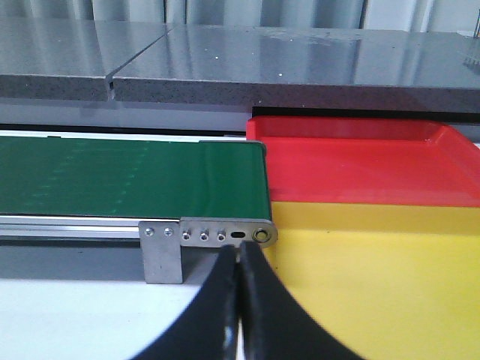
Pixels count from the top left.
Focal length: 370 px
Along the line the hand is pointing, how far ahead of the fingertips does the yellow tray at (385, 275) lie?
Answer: 0.191 metres
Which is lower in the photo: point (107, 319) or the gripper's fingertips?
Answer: point (107, 319)
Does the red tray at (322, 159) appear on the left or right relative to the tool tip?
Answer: right
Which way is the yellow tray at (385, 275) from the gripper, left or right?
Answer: right
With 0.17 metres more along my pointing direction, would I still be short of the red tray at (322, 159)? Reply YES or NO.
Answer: YES
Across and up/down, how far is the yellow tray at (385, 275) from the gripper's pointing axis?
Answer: right by 0.132 metres; down by 0.140 metres
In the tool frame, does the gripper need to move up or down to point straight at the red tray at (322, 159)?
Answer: down
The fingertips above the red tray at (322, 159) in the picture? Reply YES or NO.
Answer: NO
